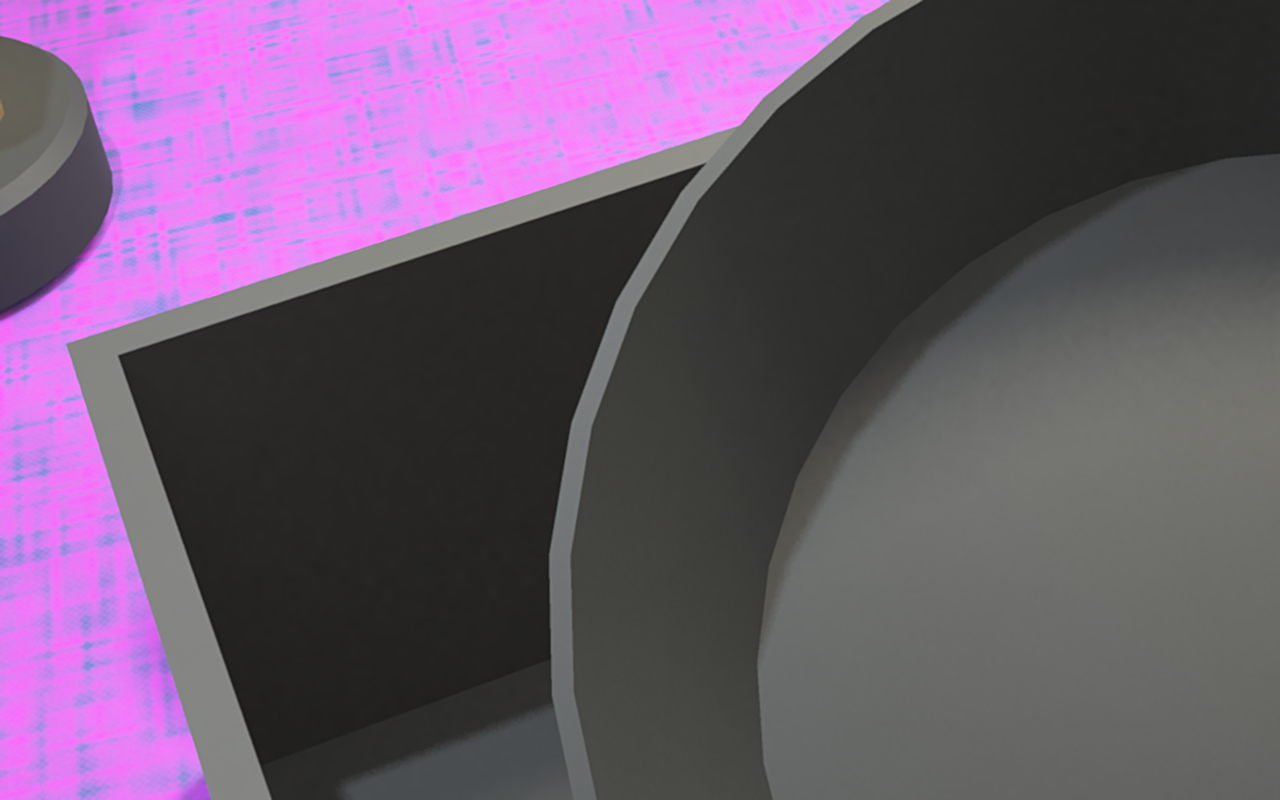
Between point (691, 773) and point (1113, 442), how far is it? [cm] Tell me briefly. About 9.1 cm apart.
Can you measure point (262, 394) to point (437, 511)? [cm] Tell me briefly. 5.1 cm or so.
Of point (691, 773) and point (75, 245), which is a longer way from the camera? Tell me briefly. Point (75, 245).
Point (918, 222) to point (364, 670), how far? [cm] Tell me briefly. They're about 17.5 cm apart.
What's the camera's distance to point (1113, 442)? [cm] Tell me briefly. 37.2 cm.
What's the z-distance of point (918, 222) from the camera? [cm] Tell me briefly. Roughly 38.1 cm from the viewpoint.
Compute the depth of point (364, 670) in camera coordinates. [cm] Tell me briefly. It's 49.3 cm away.
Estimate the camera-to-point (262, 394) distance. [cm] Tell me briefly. Point (262, 394) sits about 43.8 cm away.
